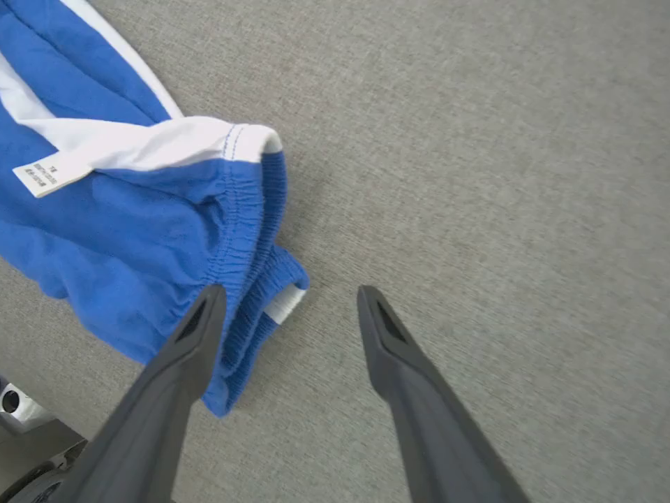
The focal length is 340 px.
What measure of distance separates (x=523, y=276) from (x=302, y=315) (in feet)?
0.36

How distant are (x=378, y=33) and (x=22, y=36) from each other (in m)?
0.19

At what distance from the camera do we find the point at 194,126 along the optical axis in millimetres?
135

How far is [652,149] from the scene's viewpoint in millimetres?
190

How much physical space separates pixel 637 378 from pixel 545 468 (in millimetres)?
64

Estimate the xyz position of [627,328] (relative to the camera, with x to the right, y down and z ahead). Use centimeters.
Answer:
(14.3, 3.8, 18.2)

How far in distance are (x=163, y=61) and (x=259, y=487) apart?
0.766 ft

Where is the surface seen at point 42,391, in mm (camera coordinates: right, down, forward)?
(-170, 82, 176)

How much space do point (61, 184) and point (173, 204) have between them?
0.05 metres

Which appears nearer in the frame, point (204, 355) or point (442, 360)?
point (204, 355)

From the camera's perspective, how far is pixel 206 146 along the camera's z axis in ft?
0.44

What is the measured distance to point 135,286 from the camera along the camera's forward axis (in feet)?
0.45

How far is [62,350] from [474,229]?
234 mm

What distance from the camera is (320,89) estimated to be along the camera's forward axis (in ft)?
0.59

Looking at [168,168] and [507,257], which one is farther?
[507,257]

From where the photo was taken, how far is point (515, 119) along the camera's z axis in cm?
18.5

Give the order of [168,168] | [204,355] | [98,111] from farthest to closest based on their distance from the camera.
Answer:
[98,111] → [168,168] → [204,355]

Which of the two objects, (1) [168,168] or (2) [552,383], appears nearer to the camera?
(1) [168,168]

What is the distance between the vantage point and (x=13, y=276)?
0.17 meters

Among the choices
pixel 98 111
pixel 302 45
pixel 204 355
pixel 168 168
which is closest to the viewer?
pixel 204 355

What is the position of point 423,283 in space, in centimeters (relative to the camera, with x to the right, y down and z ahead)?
(4.3, 1.6, 17.6)

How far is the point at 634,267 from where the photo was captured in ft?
0.60

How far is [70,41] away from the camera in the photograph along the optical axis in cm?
16.4
